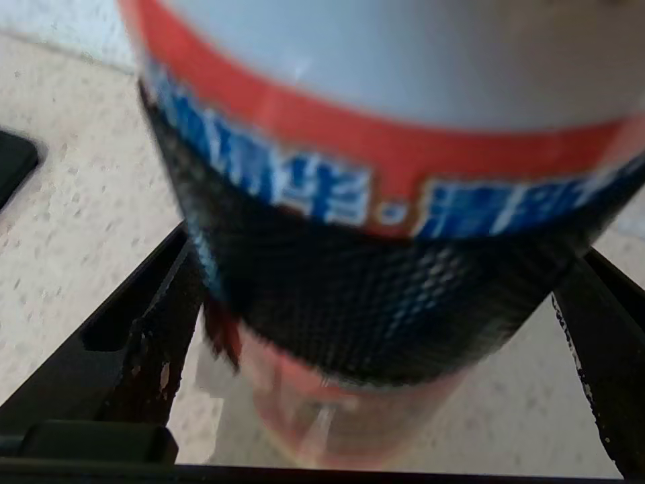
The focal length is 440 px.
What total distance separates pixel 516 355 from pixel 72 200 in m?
0.172

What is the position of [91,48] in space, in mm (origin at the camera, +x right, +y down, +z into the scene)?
(-106, -89, 203)

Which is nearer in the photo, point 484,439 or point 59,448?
point 59,448

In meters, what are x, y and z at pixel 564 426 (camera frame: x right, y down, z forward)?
(0.076, 0.058, 0.132)

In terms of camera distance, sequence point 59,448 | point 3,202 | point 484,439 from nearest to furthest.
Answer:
point 59,448 → point 484,439 → point 3,202

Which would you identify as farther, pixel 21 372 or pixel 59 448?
pixel 21 372

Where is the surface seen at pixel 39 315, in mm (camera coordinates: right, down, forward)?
(-94, 24, 146)

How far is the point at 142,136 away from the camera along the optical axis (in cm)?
18.7

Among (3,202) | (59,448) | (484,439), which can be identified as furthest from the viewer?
(3,202)

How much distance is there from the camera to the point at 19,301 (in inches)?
5.82

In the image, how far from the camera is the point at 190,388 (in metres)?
0.136

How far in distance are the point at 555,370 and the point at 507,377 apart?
0.017m

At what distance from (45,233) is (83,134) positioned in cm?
4.8

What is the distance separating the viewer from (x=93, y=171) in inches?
6.94

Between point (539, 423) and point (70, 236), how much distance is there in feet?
0.568

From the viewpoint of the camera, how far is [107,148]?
182 mm

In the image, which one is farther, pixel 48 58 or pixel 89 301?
pixel 48 58

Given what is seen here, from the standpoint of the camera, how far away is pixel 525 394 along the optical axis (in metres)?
0.136

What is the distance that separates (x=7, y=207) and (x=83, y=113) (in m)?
0.050

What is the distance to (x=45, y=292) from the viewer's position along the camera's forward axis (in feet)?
0.495

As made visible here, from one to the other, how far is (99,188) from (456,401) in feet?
0.501

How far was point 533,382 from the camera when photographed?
0.454ft

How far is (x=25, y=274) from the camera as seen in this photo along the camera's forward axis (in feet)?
0.503
